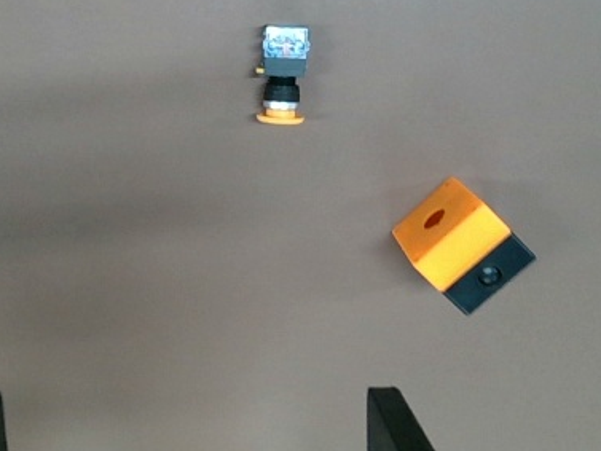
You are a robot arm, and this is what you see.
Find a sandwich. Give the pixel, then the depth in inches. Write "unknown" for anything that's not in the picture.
unknown
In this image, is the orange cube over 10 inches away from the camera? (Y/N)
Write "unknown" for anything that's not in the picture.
Y
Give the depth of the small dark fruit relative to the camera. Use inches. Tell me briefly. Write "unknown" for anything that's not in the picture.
unknown
